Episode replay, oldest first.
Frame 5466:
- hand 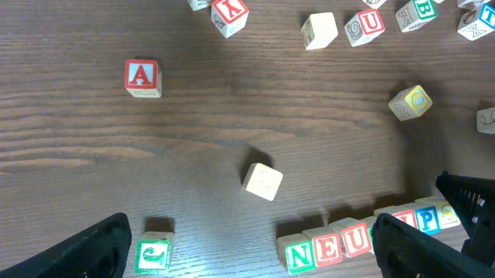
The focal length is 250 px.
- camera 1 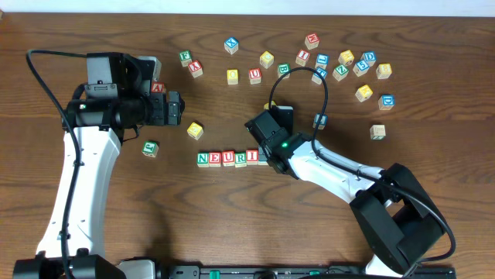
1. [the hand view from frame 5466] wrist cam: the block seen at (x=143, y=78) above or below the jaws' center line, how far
up 17mm
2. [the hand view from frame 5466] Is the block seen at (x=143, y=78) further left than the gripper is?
yes
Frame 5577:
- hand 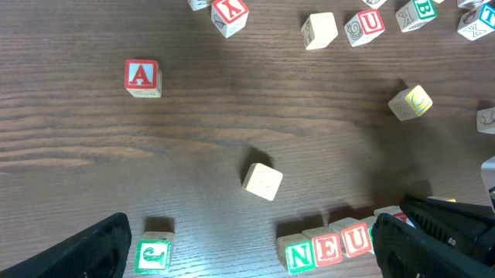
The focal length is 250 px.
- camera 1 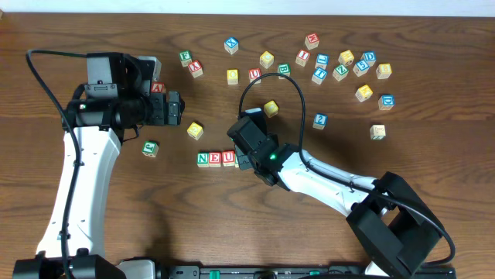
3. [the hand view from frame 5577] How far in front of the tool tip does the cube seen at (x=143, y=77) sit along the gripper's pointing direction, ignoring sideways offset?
around 177mm
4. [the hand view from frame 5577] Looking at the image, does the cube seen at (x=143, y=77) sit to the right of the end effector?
no
